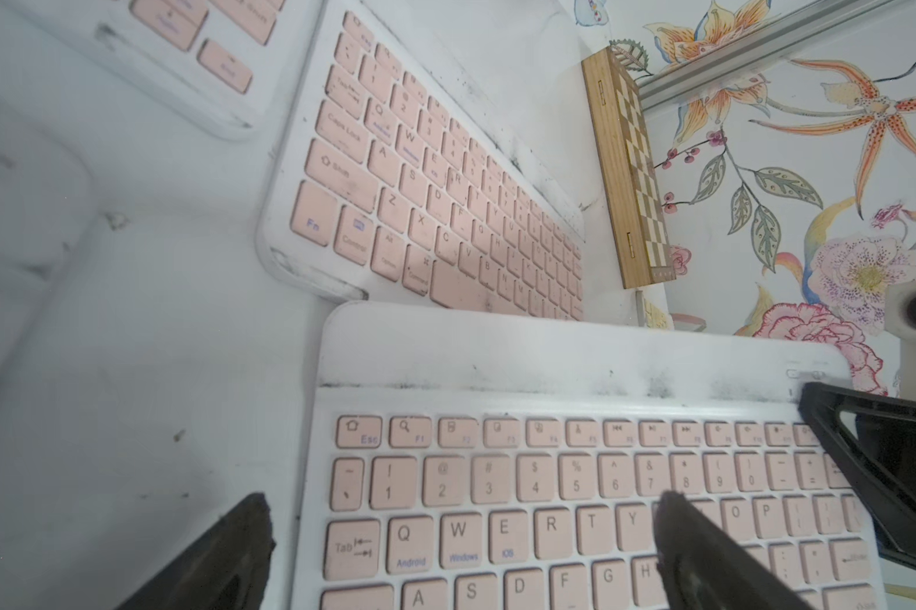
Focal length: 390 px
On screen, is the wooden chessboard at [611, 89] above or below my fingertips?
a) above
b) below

a) above

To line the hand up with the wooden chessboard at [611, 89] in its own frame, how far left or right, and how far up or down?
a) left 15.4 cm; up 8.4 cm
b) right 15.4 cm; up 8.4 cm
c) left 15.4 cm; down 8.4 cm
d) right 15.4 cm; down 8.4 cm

b) right 15.4 cm; up 8.4 cm

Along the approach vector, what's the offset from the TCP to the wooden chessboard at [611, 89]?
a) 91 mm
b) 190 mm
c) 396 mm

c) 396 mm

